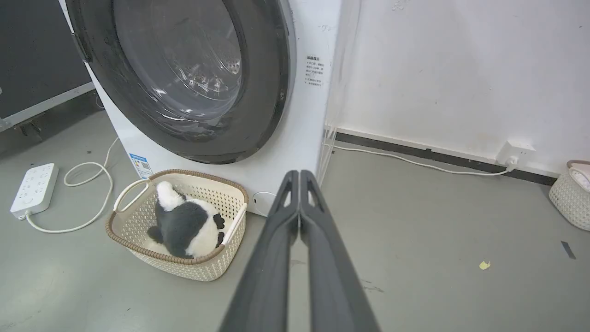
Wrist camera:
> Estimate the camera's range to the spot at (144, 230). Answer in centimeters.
61.4 centimeters.
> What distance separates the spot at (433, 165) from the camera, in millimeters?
943 millimeters.
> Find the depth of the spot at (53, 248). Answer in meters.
0.601 meters.
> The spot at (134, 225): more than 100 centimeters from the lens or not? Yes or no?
No.
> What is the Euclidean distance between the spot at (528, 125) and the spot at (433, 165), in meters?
0.341 meters.
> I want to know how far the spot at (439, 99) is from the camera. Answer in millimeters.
821 millimeters.
